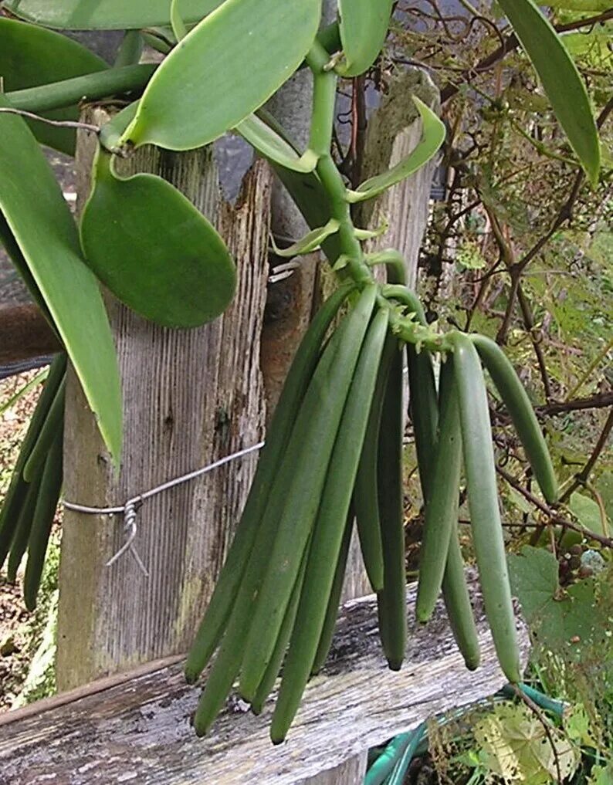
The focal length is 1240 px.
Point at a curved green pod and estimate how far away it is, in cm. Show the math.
Pixel: (274, 516)
Opposite edges: (201, 732), (371, 289)
Size in pixels = √((371 − 201)² + (732 − 289)²) = 474 px
Actual size ≈ 17.0 cm
Distance from the camera = focal length × actual size ÷ size in pixels = 1240 × 17.0 ÷ 474 = 44.5 cm
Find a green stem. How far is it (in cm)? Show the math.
Pixel: (81, 88)
Opposite edges: (10, 103), (154, 69)
Size in pixels = √((154 − 10)² + (103 − 69)²) = 148 px
Actual size ≈ 5.3 cm
Distance from the camera = focal length × actual size ÷ size in pixels = 1240 × 5.3 ÷ 148 = 44.4 cm
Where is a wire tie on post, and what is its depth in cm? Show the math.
Pixel: (141, 499)
Opposite edges: (106, 562), (262, 441)
Size in pixels = √((262 − 106)² + (562 − 441)²) = 197 px
Actual size ≈ 8.2 cm
Distance from the camera = focal length × actual size ÷ size in pixels = 1240 × 8.2 ÷ 197 = 51.6 cm
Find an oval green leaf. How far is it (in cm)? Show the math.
Pixel: (154, 249)
Opposite edges: (93, 182), (218, 316)
Size in pixels = √((218 − 93)² + (316 − 182)²) = 183 px
Actual size ≈ 6.4 cm
Distance from the camera = focal length × actual size ÷ size in pixels = 1240 × 6.4 ÷ 183 = 43.4 cm
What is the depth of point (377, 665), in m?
0.58
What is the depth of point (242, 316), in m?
0.53
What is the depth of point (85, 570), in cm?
52.4
